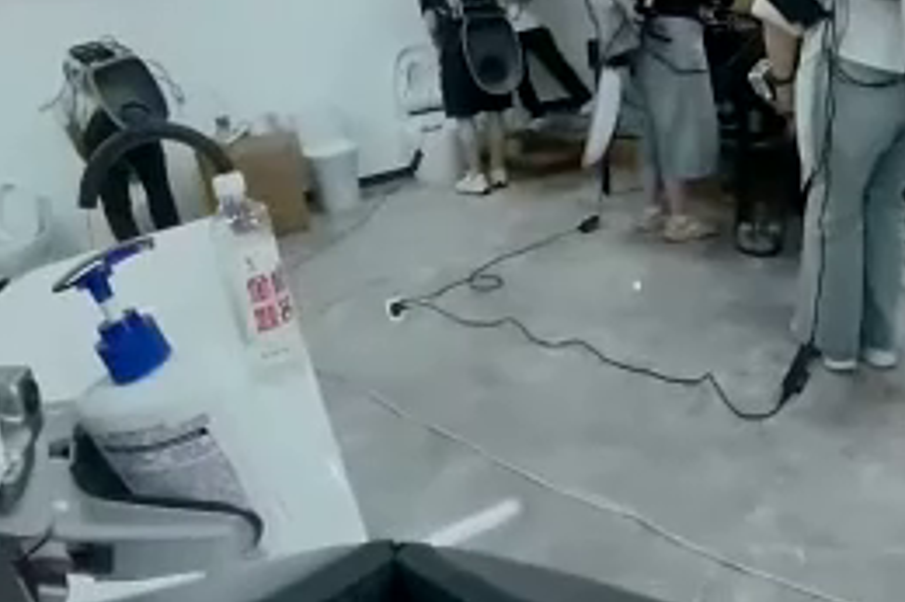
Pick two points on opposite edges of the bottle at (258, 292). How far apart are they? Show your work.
True span ≈ 20.9 cm
Opposite edges: (226, 176), (280, 367)
Span in the image = √((280 − 226)² + (367 − 176)²) = 198 px
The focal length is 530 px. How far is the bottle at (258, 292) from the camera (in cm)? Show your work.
Distance from the camera = focal length × true span / span in the image = 530 × 20.9 / 198 = 55.9 cm
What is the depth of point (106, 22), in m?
3.057
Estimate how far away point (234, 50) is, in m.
3.367
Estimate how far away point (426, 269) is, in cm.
232.5
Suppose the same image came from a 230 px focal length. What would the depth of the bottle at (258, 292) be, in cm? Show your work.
Distance from the camera = focal length × true span / span in the image = 230 × 20.9 / 198 = 24.3 cm
